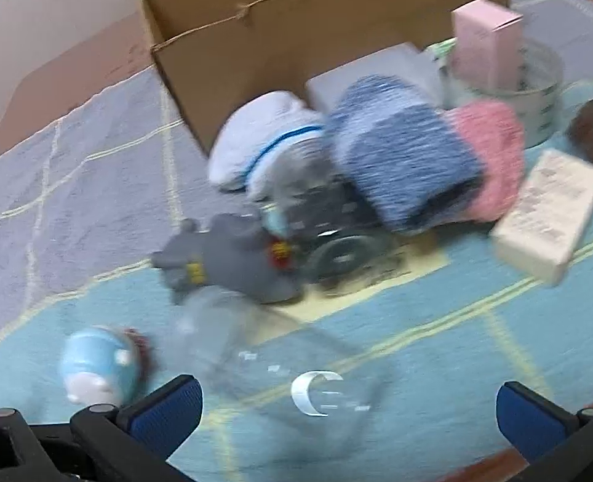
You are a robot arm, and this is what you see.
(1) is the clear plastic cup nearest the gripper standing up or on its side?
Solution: It's lying on its side.
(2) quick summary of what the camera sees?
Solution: A gripper's view of a blue checked cloth with a clear plastic cup, a grey toy, a round blue-and-white item, rolled cloths, some small boxes and a cardboard box at the back.
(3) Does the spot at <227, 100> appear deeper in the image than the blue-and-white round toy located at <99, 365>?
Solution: yes
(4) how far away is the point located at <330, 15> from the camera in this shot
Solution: ~11.5 inches
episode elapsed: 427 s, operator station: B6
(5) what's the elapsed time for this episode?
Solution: 427 s
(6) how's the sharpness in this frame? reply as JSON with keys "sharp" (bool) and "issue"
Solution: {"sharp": false, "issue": "blur"}
